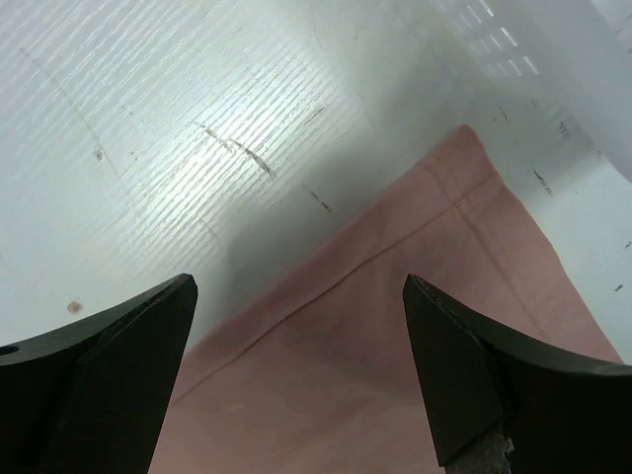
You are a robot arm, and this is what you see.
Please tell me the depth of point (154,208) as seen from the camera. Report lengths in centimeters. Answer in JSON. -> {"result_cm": 17.4}
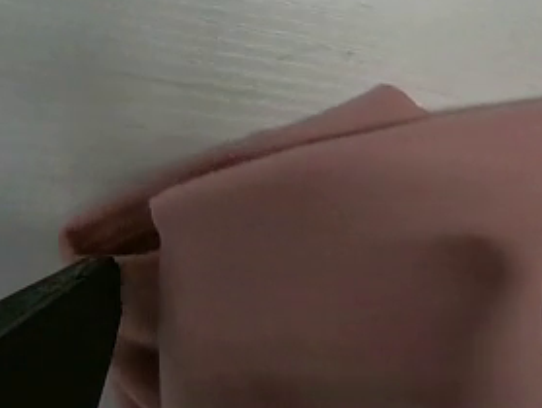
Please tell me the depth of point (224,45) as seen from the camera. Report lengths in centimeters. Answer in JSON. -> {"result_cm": 15.7}
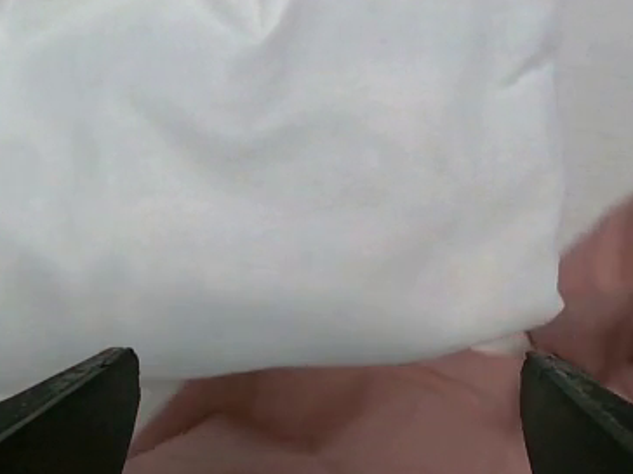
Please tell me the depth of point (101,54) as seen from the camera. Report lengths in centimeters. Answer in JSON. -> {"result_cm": 23.1}
